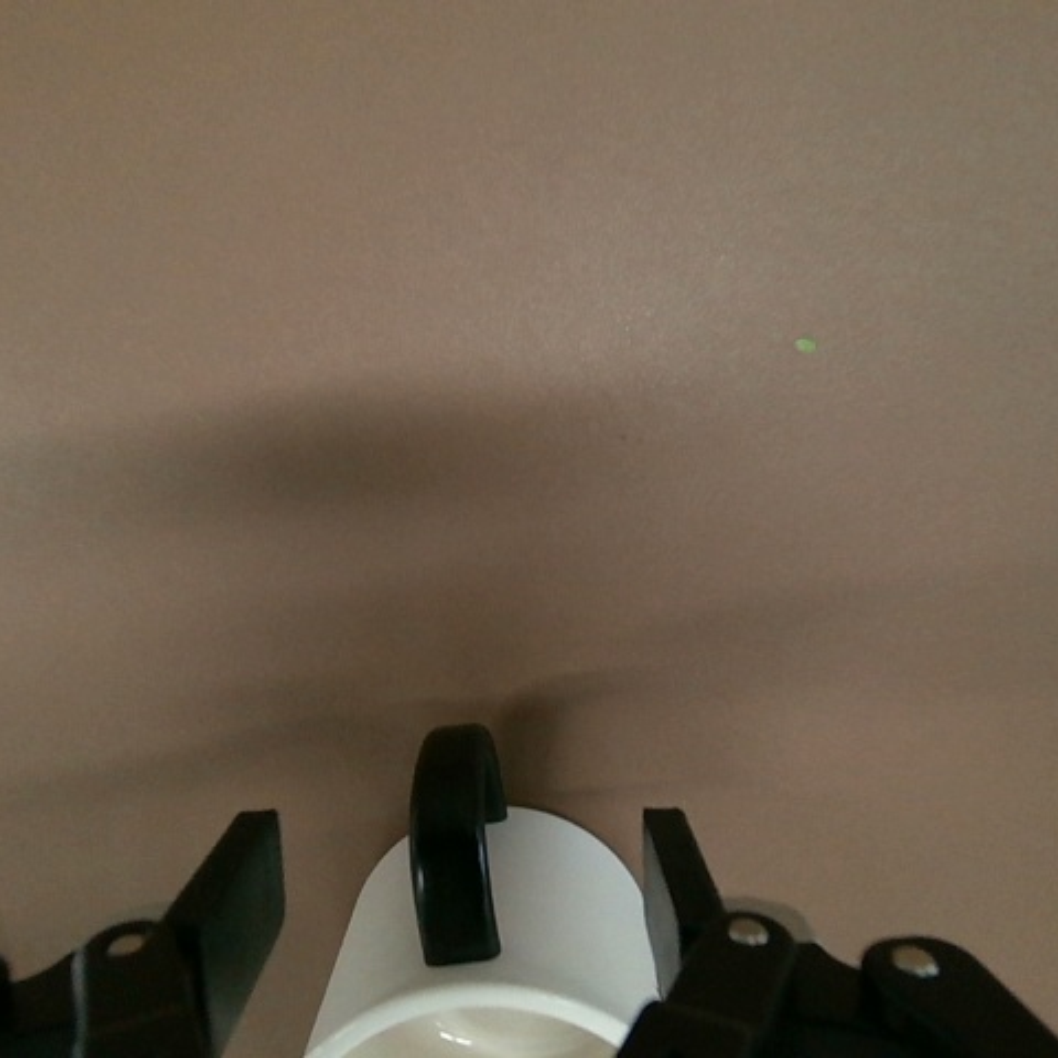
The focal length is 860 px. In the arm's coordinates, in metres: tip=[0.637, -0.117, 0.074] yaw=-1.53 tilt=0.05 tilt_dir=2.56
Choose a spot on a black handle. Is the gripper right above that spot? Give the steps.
Black handle: at (459, 849)
Where the gripper would land: (469, 788)
Gap right in the picture ≈ -0.001 m
Gap up in the picture ≈ -0.008 m
Picture right, in the arm's axes = (cos(yaw), sin(yaw)) = (cos(-1.53), sin(-1.53)) = (0.041, -0.999)
Picture up, in the arm's axes = (-sin(yaw), cos(yaw)) = (0.999, 0.041)
Move = gap right · picture right + gap up · picture up = -0.001 · (0.041, -0.999) + (-0.008) · (0.999, 0.041) = (-0.008, 0.001) m
Target = tip + move = (0.637, -0.117) + (-0.008, 0.001) = (0.629, -0.116) m
Length of the move = √((-0.008)² + 0.001²) = 0.008 m
Lined up (within 0.02 m)? 0.008 < 0.02, so yes
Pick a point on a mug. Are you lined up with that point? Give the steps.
Mug: at (567, 926)
Where the gripper would land: (469, 788)
Gap right in the picture ≈ 0.022 m
Gap up in the picture ≈ -0.035 m
Picture right, in the arm's axes = (cos(yaw), sin(yaw)) = (cos(-1.53), sin(-1.53)) = (0.041, -0.999)
Picture up, in the arm's axes = (-sin(yaw), cos(yaw)) = (0.999, 0.041)
Move = gap right · picture right + gap up · picture up = 0.022 · (0.041, -0.999) + (-0.035) · (0.999, 0.041) = (-0.034, -0.023) m
Target = tip + move = (0.637, -0.117) + (-0.034, -0.023) = (0.603, -0.140) m
Length of the move = √((-0.034)² + (-0.023)²) = 0.041 m
Lined up (within 0.02 m)? 0.041 ≥ 0.02, so no
